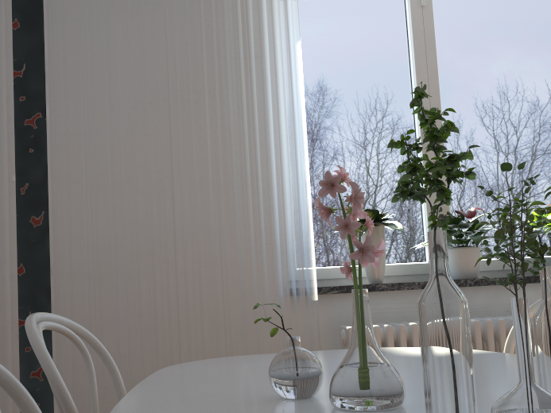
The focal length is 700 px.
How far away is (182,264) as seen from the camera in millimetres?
2757

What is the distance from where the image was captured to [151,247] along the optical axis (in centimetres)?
274

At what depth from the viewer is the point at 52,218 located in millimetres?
2696

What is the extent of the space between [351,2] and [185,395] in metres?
2.56

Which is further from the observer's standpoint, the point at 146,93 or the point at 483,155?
the point at 483,155

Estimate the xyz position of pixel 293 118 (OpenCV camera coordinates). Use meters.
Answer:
(0.07, -0.36, 2.89)

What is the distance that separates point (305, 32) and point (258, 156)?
2.54 feet

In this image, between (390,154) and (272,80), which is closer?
(272,80)

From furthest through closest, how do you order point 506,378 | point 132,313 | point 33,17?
point 33,17 > point 132,313 > point 506,378

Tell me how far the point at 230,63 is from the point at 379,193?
3.03 feet

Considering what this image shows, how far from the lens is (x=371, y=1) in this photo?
132 inches

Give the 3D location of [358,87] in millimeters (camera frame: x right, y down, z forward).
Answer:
(383, -548, 3296)

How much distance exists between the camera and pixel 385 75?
3323 millimetres

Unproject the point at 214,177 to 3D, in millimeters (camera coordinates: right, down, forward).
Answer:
(-243, -115, 2790)

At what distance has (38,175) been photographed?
2.78 m

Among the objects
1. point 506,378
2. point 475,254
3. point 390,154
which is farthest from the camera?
point 390,154

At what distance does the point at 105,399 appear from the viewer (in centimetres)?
262

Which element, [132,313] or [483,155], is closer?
[132,313]

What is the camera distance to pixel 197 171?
278 centimetres

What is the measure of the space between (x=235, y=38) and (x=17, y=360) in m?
1.54

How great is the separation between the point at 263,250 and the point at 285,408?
1.79m

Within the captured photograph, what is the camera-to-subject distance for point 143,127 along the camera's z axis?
2.78m

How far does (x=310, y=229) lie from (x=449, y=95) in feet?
3.46
